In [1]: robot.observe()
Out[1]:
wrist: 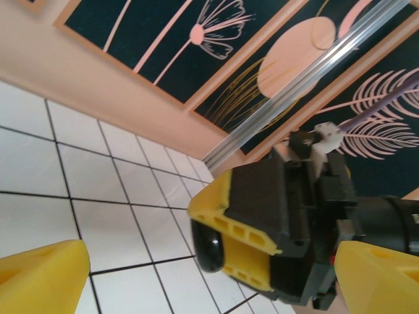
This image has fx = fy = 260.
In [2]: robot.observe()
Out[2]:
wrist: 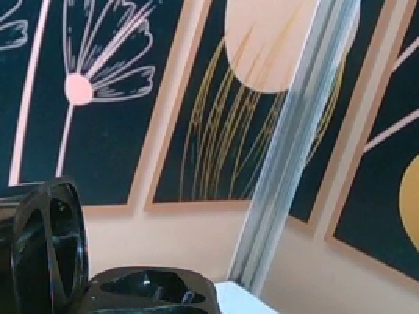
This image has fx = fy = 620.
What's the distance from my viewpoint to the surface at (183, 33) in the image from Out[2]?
It's 0.713m away.
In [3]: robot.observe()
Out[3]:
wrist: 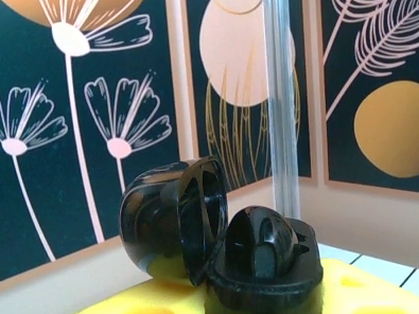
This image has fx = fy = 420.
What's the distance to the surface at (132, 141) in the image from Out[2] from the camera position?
That's 0.718m.
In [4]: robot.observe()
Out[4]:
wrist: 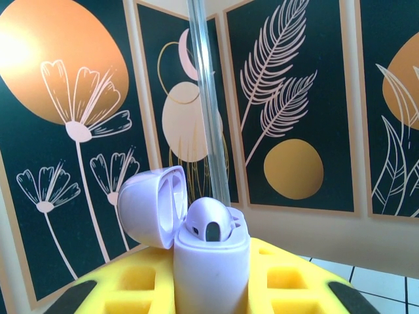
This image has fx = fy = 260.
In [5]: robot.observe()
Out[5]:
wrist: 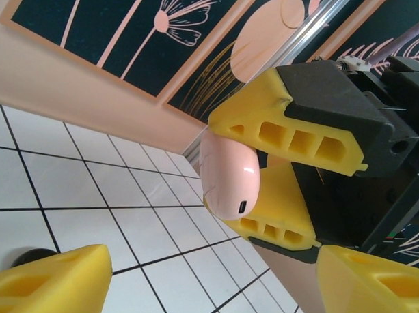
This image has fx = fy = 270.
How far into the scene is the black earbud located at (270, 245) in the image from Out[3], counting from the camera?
0.070m or so.
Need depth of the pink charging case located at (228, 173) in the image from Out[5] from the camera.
Maybe 0.114m.
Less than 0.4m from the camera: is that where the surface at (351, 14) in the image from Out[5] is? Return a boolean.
False
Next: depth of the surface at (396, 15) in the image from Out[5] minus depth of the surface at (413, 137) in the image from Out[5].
Around 0.586m, I think.
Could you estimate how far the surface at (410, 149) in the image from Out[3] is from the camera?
0.728m or so.
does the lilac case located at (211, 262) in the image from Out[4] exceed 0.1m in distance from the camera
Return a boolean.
False
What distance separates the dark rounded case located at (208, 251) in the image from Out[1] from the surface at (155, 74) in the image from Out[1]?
About 0.446m apart.
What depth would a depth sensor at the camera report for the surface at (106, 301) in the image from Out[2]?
0.081m from the camera.
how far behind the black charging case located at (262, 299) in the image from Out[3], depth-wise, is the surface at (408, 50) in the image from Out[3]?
It's 0.626m farther away.
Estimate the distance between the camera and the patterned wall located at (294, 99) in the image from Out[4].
0.713m.
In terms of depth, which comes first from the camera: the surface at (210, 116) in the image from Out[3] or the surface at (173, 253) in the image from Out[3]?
I'd say the surface at (173, 253) in the image from Out[3].
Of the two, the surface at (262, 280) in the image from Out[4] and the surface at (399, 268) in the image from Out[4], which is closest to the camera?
Looks like the surface at (262, 280) in the image from Out[4].
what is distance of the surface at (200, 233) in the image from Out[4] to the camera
Roughly 0.068m from the viewpoint.
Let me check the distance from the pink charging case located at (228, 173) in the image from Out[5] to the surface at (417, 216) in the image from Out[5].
Close to 0.092m.
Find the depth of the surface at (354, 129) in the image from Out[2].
I'd say 0.883m.
